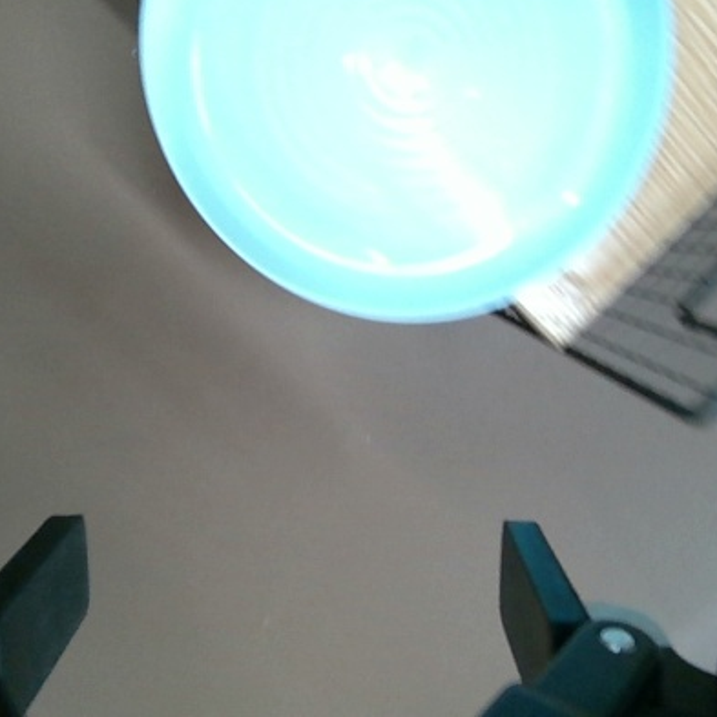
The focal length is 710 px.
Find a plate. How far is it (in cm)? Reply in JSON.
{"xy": [405, 41], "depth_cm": 26.1}
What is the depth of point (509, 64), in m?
0.27
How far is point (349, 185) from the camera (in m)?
0.26
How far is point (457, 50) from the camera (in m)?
0.26
